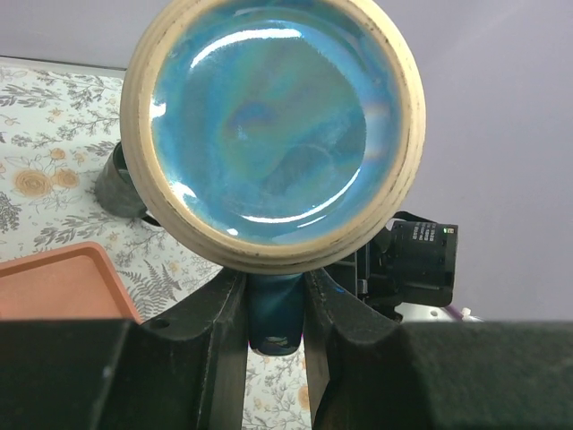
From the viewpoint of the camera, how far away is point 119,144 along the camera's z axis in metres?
0.455

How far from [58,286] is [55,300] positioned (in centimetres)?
1.7

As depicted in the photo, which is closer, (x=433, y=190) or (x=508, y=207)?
(x=508, y=207)

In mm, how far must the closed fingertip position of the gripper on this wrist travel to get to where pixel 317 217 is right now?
55

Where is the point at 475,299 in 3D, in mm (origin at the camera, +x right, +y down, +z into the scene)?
(378, 156, 670)

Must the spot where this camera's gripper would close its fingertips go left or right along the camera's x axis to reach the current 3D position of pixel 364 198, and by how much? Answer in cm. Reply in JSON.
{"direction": "right", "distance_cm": 2.5}

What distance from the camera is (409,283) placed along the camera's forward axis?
292 mm

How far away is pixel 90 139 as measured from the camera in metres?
0.522

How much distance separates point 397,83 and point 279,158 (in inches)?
1.51

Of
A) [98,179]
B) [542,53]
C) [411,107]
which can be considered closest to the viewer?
[411,107]

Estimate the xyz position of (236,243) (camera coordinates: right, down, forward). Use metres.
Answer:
(-0.012, 0.007, 0.096)

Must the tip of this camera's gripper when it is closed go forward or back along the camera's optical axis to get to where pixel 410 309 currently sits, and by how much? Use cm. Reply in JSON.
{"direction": "forward", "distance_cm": 17.7}

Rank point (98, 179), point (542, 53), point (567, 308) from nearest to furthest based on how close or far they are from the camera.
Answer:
point (98, 179) < point (542, 53) < point (567, 308)

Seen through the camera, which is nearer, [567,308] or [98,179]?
[98,179]

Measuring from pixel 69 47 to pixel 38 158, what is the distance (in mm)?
198

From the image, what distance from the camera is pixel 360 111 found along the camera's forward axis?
0.100 m

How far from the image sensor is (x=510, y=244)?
0.612 meters

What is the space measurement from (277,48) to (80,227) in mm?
454

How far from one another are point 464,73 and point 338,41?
624 mm

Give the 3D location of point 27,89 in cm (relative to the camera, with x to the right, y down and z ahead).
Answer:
(-35.5, -18.2, 48.8)

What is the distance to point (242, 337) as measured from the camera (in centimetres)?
10.9

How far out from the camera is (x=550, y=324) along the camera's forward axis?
0.111ft

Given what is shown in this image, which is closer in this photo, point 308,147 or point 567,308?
point 308,147

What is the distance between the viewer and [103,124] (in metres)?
0.547

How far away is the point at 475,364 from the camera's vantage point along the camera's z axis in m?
0.031

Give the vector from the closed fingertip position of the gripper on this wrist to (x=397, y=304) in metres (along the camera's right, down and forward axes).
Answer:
(0.107, 0.059, 0.165)

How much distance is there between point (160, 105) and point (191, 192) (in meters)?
0.026
